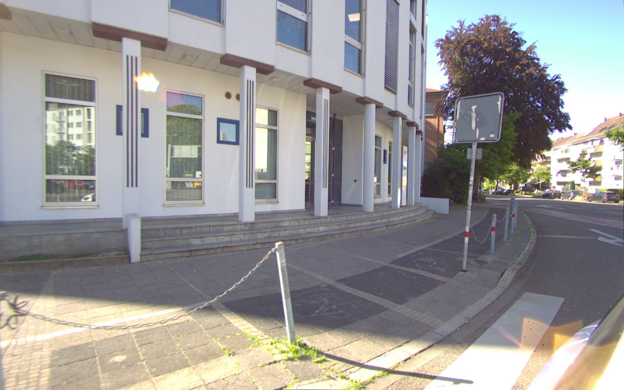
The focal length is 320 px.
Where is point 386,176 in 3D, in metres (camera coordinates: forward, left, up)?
(15.58, -3.82, 0.70)

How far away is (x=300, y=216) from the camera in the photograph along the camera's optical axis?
844 cm

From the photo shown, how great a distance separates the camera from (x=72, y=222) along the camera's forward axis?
6.72m

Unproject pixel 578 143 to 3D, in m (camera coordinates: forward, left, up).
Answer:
(72.17, -60.64, 10.33)

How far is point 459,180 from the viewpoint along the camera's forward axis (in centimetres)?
2441

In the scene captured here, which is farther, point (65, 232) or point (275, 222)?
point (275, 222)

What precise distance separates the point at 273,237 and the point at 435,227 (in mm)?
6282

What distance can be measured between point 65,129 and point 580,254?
12.1 metres

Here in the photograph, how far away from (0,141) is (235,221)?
4784 mm

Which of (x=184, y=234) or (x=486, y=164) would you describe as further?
(x=486, y=164)

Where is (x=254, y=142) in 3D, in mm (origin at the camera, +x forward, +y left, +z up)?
(7571, 1246, 1096)

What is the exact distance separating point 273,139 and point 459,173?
19.3 metres

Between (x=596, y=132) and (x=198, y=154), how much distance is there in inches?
3389

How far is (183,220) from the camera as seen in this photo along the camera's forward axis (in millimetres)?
7417

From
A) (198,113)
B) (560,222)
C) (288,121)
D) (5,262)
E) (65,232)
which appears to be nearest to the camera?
(5,262)

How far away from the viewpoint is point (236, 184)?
8175 mm

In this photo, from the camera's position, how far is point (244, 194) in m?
7.45

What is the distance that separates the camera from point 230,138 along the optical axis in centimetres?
877

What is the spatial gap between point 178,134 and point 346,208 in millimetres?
5948

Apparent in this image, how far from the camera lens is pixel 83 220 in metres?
6.90

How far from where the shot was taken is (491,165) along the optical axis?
21.7 m

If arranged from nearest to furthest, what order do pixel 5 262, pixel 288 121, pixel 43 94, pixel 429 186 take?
1. pixel 5 262
2. pixel 43 94
3. pixel 288 121
4. pixel 429 186

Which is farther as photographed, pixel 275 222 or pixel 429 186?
pixel 429 186
